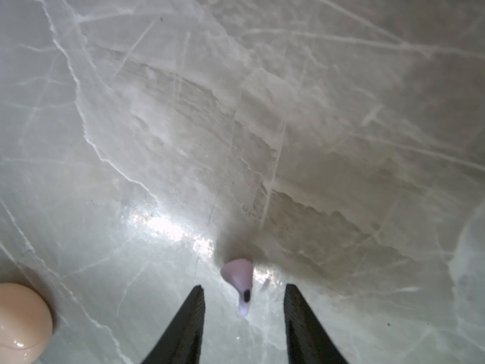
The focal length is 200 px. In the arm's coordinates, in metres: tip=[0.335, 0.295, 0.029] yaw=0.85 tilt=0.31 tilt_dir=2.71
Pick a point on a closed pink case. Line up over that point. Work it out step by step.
Closed pink case: at (2, 321)
Going straight down, the gripper lands at: (243, 286)
Offset right in the image ≈ -0.128 m
Offset up in the image ≈ -0.022 m
Image right, in the arm's axes = (cos(yaw), sin(yaw)) = (cos(0.85), sin(0.85)) = (0.660, 0.751)
Image up, in the arm's axes = (-sin(yaw), cos(yaw)) = (-0.751, 0.660)
Move = offset right * image right + offset up * image up = -0.128 * (0.660, 0.751) + (-0.022) * (-0.751, 0.660) = (-0.068, -0.111) m
Target = tip + move = (0.335, 0.295) + (-0.068, -0.111) = (0.267, 0.184) m
Length of the move = sqrt((-0.068)^2 + (-0.111)^2) = 0.130 m
Lined up to begin with (within 0.02 m)? 0.130 >= 0.02, so no
